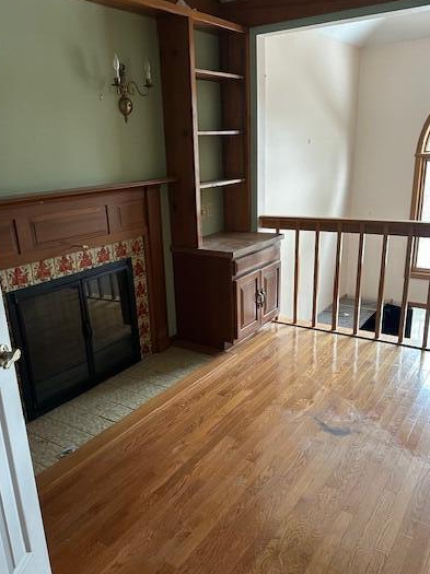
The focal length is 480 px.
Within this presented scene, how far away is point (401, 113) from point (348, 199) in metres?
1.25

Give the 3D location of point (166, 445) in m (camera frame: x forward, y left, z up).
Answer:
(2.43, 0.25, -0.81)

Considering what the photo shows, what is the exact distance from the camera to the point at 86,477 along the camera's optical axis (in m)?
2.20

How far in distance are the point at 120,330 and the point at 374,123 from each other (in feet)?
16.6

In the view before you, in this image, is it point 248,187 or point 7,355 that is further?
point 248,187

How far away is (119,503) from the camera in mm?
2037

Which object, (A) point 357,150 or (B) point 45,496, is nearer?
(B) point 45,496

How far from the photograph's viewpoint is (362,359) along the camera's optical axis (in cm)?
336

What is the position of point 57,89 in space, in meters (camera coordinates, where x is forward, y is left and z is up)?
(2.61, 0.84, 1.05)

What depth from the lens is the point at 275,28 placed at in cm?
355

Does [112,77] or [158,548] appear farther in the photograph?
[112,77]

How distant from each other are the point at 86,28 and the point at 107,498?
2457 mm

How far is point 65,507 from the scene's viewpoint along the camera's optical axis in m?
2.01

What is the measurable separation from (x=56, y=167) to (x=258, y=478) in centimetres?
192

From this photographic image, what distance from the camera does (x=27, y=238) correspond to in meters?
2.51

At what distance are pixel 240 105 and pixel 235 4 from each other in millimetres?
676

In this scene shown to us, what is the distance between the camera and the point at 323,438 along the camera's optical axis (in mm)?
2458

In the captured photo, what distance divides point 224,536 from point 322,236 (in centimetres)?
502

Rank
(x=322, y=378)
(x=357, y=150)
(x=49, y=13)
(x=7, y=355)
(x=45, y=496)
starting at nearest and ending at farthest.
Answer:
1. (x=7, y=355)
2. (x=45, y=496)
3. (x=49, y=13)
4. (x=322, y=378)
5. (x=357, y=150)

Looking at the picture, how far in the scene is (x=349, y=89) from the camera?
21.1ft

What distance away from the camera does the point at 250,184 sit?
3910 millimetres

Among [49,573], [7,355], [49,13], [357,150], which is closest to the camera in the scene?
[7,355]

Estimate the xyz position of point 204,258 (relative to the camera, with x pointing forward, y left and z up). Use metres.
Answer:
(3.38, 0.08, 0.20)
